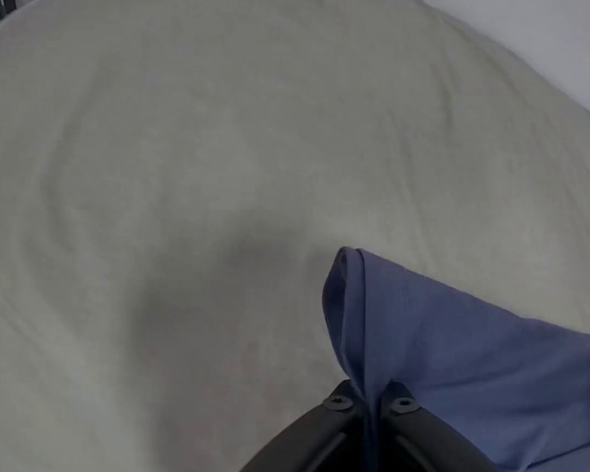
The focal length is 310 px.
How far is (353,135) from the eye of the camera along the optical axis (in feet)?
0.89

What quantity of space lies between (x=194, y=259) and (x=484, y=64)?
657 mm

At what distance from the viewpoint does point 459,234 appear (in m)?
0.24

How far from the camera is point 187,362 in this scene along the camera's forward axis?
16.1 cm

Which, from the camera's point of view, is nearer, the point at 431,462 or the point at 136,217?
the point at 431,462

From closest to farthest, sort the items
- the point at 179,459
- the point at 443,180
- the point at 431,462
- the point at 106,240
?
the point at 431,462 → the point at 179,459 → the point at 106,240 → the point at 443,180

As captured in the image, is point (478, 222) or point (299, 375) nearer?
point (299, 375)

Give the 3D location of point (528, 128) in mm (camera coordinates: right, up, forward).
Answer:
(374, 188, 392)

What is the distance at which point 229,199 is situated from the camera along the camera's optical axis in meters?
0.22

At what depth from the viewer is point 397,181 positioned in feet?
0.83

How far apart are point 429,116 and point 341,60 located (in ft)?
0.42

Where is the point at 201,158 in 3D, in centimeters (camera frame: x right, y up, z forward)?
(-7.3, 5.8, 22.9)

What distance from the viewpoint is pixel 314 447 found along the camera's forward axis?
6.6 centimetres

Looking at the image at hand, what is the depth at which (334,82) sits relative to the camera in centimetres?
30.8

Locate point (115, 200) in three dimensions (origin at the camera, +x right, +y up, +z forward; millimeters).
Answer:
(-128, 25, 200)

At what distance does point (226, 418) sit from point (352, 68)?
0.36 metres

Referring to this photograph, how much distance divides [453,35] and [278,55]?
50.9cm

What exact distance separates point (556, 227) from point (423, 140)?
20.3 centimetres

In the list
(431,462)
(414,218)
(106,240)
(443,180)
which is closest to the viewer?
(431,462)

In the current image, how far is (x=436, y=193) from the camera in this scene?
257 mm

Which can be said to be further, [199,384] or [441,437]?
[199,384]

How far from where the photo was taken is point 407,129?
294 mm

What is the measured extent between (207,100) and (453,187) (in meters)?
0.24
